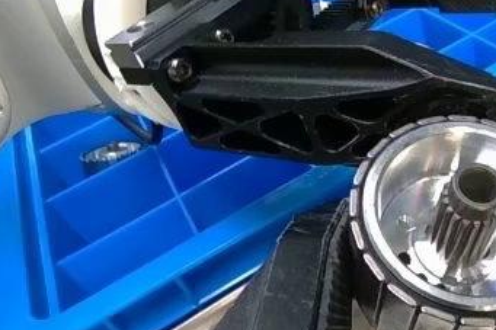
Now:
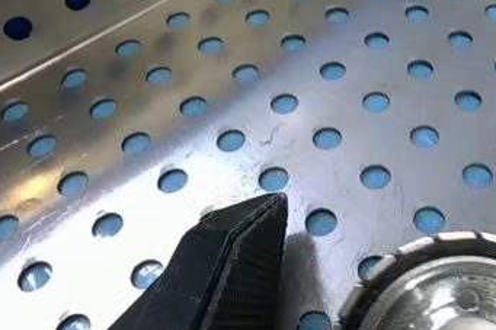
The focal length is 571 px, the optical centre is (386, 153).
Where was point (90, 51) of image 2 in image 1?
hidden
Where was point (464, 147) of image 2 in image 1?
out of view
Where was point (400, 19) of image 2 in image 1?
out of view
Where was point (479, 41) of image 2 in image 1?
out of view
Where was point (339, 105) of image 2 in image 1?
out of view
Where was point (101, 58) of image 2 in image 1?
hidden
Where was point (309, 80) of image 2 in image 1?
out of view
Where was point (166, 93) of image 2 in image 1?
hidden
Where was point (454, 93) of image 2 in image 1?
out of view
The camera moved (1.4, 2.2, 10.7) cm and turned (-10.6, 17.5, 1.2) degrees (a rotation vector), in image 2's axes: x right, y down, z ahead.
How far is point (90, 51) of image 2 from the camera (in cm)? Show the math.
Match in image 1: hidden, so can't triangulate
Estimated depth ≈ 14.0 cm
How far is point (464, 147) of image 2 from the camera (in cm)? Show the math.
Match in image 1: out of view, so can't triangulate
Estimated depth ≈ 12.0 cm
